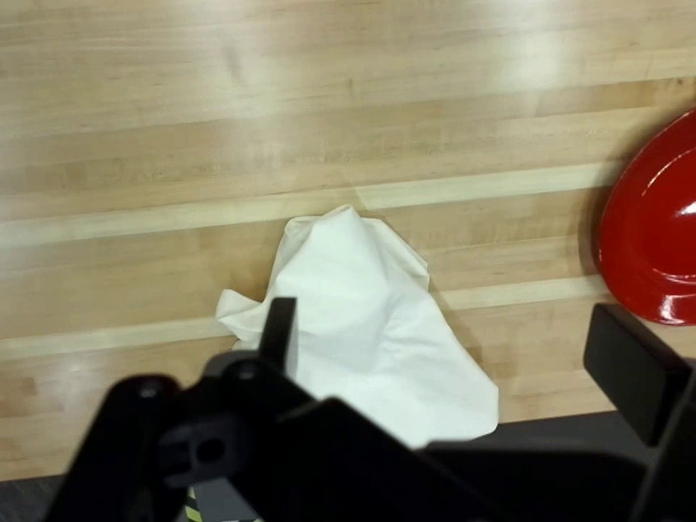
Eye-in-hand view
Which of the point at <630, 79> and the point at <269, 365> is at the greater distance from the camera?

The point at <630, 79>.

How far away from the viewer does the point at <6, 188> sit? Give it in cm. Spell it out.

Fifty-one centimetres.

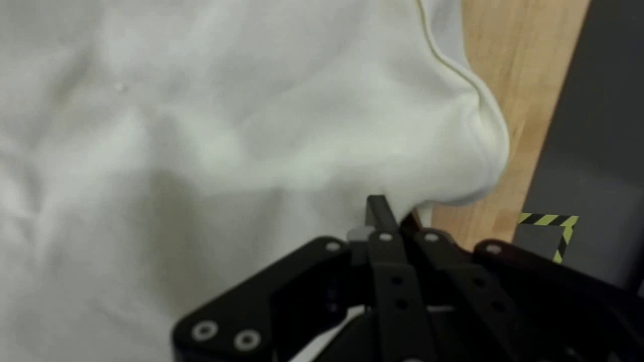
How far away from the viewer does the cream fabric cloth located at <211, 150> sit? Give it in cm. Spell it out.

Nineteen centimetres.

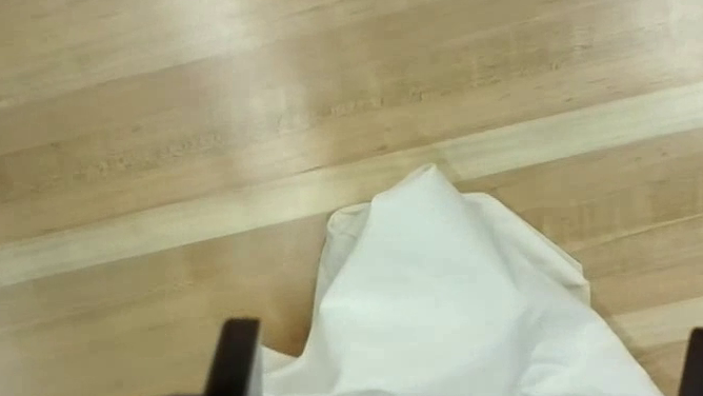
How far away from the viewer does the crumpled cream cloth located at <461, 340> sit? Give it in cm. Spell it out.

Forty-two centimetres.

